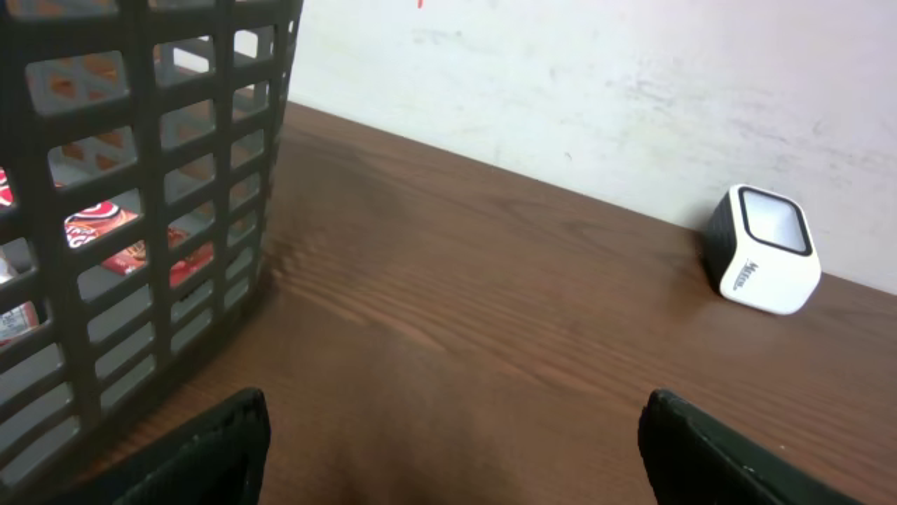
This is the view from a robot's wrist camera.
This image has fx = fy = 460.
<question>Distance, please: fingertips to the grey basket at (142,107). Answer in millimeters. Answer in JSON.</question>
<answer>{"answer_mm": 128}</answer>
